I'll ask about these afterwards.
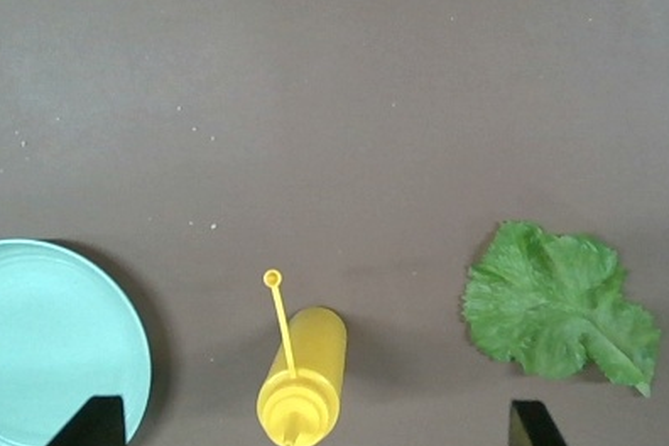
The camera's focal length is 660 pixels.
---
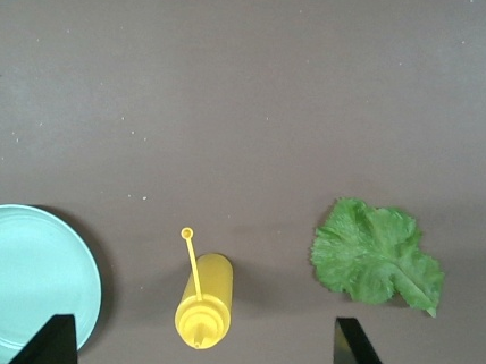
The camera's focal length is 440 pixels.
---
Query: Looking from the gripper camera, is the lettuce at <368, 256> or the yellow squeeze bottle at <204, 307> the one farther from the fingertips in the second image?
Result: the lettuce
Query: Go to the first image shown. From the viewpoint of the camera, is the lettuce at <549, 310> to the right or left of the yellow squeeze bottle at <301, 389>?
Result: right
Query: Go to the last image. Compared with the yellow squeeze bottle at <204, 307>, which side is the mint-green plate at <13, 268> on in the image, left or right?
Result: left
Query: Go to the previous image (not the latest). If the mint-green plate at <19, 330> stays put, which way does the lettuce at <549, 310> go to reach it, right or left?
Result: left
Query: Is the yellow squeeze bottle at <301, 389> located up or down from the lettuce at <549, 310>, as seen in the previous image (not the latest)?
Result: down
